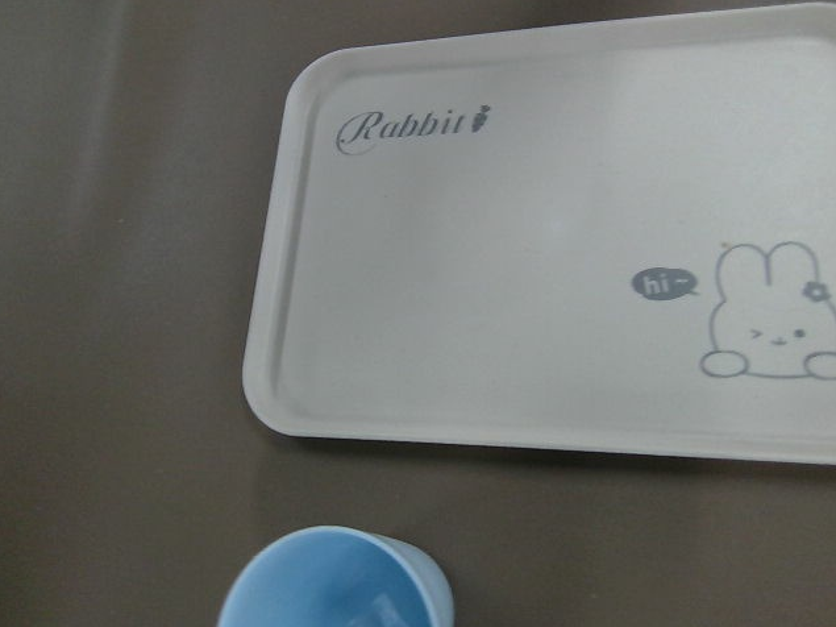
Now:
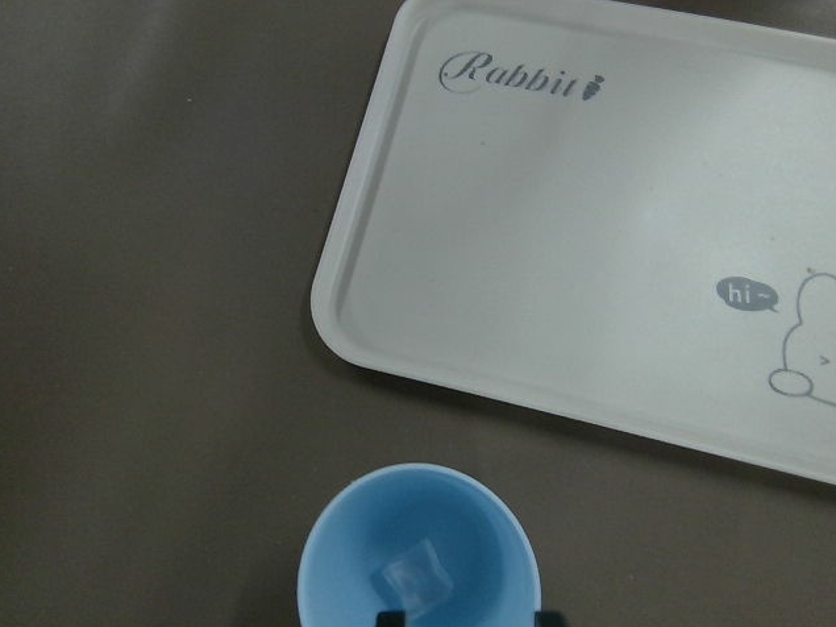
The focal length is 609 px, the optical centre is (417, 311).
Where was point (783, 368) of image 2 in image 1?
[714, 350]
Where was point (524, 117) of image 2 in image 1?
[420, 162]
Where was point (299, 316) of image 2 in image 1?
[242, 400]
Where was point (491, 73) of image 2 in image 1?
[384, 128]
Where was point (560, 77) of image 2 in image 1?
[448, 116]
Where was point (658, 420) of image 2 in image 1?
[596, 430]
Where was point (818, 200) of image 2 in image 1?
[720, 174]
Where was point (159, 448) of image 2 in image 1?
[135, 547]
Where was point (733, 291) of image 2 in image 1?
[650, 283]
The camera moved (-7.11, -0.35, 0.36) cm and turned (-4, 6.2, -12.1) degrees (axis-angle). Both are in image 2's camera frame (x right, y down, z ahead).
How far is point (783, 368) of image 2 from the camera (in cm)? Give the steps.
In image 1: (714, 350)
Lens distortion: small
With the camera's turn undone = (714, 350) rotated by (4, -6.2, 12.1) degrees = (626, 359)
Shift in x = 626 − 783 = -157 px
Pixels from centre = 626 − 417 = 209 px
Depth = (focal length × move right − pixels from centre × move ahead) ÷ shift = (609 × (-7.11) − 209 × 0.36) ÷ (-157) = (-4329.99 − 75.24) ÷ (-157) = -4405.23 ÷ (-157) = 28.1 cm
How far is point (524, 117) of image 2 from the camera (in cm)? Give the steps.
In image 1: (420, 162)
Lens distortion: small
With the camera's turn undone = (420, 162) rotated by (4, -6.2, 12.1) degrees = (390, 113)
Shift in x = 390 − 524 = -134 px
Pixels from centre = 390 − 417 = -27 px
Depth = (focal length × move right − pixels from centre × move ahead) ÷ shift = (609 × (-7.11) − (-27) × 0.36) ÷ (-134) = (-4329.99 − (-9.72)) ÷ (-134) = -4320.27 ÷ (-134) = 32.2 cm
